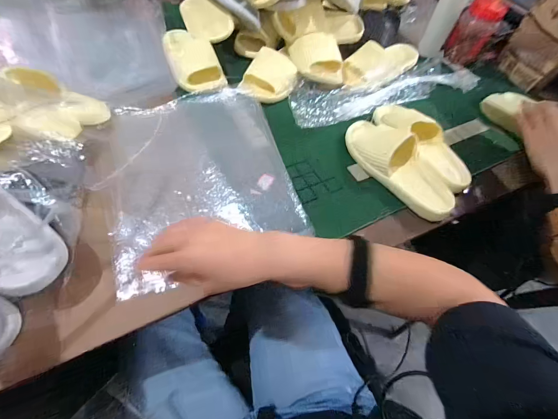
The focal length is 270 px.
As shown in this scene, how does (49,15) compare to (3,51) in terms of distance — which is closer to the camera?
(3,51)

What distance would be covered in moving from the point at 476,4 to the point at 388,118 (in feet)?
1.55

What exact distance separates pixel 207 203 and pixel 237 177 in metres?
0.07

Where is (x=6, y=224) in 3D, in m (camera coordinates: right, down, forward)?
(-0.337, 0.018, 0.339)

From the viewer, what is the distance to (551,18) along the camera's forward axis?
73.0 centimetres

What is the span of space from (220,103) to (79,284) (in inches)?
16.52

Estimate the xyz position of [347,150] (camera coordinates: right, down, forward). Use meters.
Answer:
(0.141, -0.122, 0.569)

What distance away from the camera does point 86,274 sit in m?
0.41

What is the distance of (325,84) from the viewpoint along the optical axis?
26.22 inches

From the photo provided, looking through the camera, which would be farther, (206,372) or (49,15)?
(49,15)

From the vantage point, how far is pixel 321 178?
0.52m

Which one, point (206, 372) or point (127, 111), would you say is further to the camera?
point (127, 111)

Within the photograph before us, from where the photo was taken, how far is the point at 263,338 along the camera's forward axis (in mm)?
520

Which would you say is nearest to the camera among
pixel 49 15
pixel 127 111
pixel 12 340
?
pixel 12 340

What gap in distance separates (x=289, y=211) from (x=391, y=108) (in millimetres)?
380

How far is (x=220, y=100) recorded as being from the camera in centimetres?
59.4

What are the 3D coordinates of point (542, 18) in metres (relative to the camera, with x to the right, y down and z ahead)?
(0.724, -0.525, 0.755)

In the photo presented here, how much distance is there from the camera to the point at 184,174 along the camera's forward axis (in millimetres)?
508

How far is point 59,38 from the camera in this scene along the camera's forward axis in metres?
0.67

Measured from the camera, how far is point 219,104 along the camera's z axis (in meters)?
0.59

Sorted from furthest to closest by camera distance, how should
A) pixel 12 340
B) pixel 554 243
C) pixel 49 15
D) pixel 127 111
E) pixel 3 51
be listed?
pixel 49 15, pixel 3 51, pixel 127 111, pixel 554 243, pixel 12 340

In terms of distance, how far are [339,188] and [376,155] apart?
97 millimetres

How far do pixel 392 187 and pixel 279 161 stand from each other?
8.61 inches
